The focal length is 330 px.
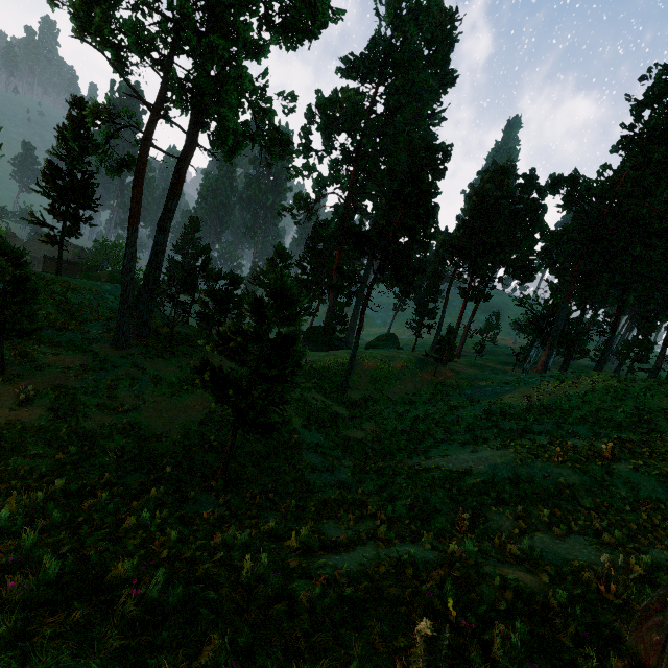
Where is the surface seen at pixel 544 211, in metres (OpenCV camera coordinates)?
(30.97, -18.06, 49.19)

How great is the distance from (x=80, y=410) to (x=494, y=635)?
16.6m

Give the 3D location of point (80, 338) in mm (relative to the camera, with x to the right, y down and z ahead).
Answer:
(-16648, 309, 21969)

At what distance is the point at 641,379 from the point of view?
2670cm

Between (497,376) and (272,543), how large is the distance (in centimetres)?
3656

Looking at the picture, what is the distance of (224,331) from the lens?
12195mm

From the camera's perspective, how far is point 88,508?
8070mm

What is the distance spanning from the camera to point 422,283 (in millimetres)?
73500

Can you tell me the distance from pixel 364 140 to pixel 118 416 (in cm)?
4794

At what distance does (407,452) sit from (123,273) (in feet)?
66.9

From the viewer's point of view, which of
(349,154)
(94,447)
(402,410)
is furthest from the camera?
(349,154)

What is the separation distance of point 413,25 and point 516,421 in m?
59.0

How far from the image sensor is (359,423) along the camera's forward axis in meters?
25.3

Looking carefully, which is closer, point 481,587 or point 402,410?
point 481,587

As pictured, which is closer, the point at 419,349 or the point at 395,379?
the point at 395,379

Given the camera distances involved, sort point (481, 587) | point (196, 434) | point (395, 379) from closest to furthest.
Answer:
point (481, 587) < point (196, 434) < point (395, 379)

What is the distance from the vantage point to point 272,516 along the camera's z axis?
1177 cm

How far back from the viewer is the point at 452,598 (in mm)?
5145

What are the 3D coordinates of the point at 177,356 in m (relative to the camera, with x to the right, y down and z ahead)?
(-10.39, 1.49, 22.23)

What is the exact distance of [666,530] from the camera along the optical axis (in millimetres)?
10820

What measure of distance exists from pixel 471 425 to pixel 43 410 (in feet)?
76.9

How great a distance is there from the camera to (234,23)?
61.0ft

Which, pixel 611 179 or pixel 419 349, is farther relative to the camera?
pixel 419 349
